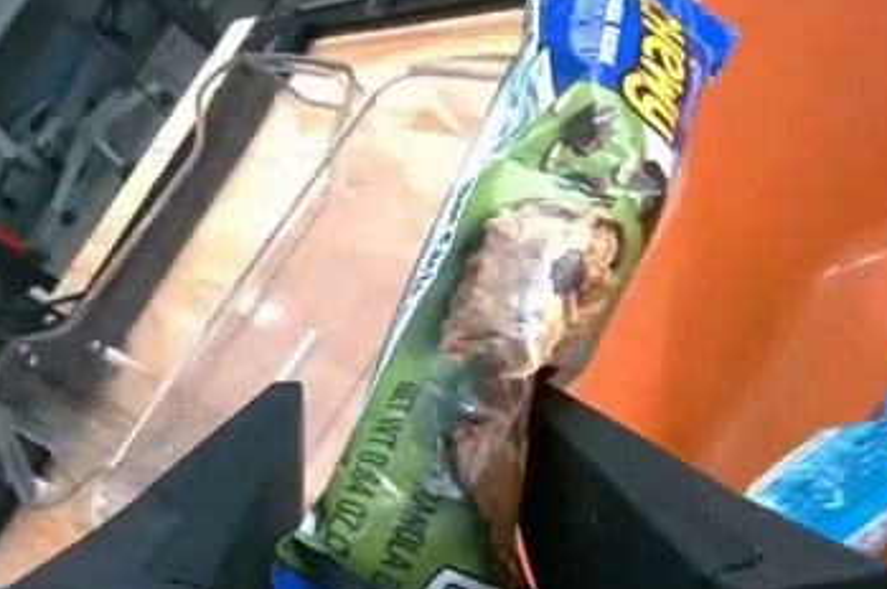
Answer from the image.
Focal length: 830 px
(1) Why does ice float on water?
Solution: Ice floats because it is less dense than liquid water.
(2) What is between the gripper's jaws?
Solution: A wrapped granola bar
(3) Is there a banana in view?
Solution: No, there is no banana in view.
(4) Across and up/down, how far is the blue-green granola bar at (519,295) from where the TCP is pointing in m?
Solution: right: 0.011, up: 0.022
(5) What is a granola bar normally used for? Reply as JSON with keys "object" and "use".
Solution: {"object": "granola bar", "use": "eating as a snack"}
